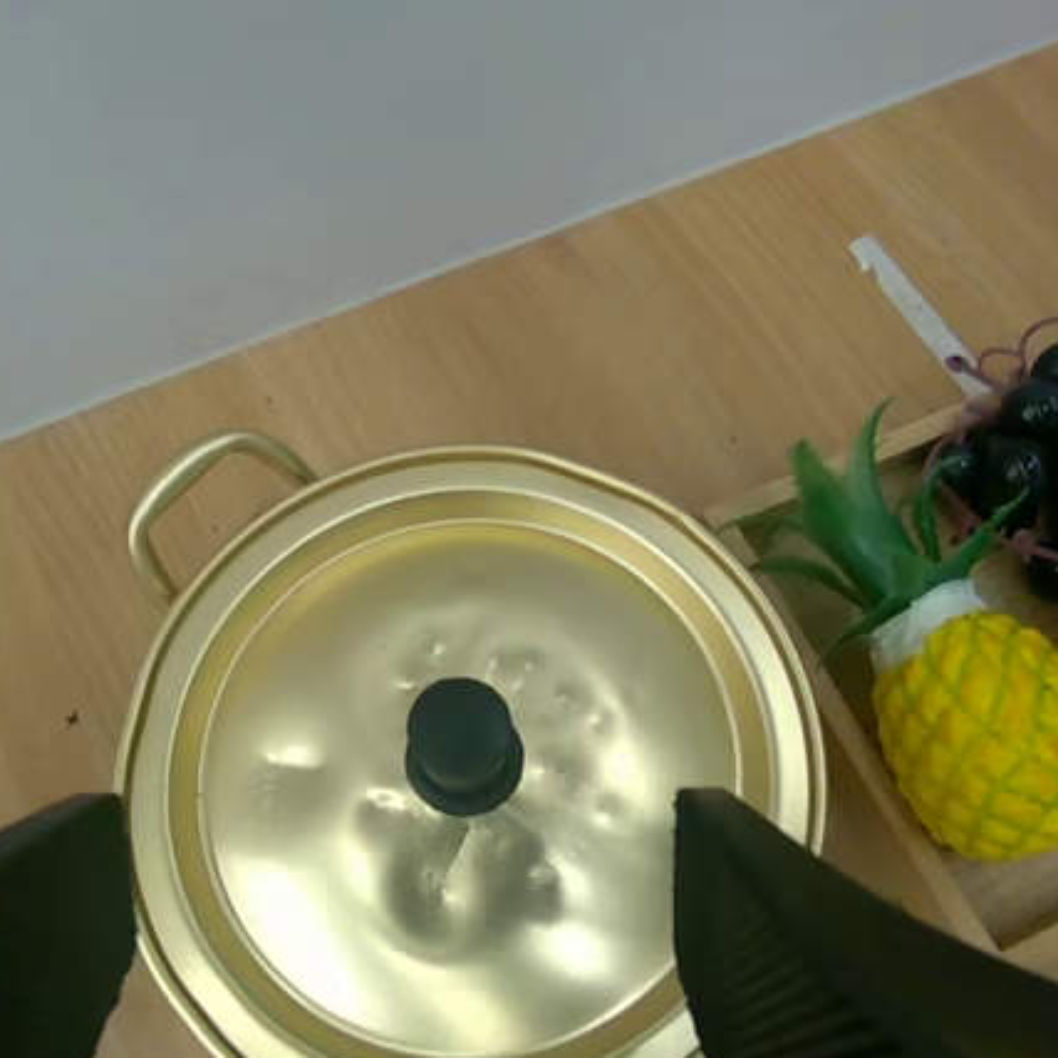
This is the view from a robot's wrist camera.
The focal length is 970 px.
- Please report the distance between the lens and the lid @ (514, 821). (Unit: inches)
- 8.8 inches
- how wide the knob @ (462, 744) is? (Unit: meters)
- 0.025 meters
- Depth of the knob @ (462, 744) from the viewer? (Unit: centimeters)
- 20.8 centimeters
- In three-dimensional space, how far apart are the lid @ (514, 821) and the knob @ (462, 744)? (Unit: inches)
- 1.1 inches
